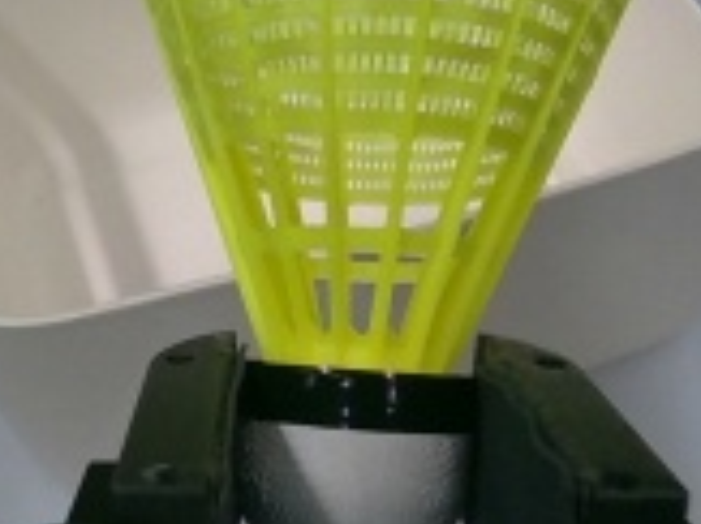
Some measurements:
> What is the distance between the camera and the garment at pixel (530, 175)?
not in this picture
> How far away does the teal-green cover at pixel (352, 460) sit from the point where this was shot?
not found
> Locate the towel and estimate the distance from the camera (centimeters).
no towel visible
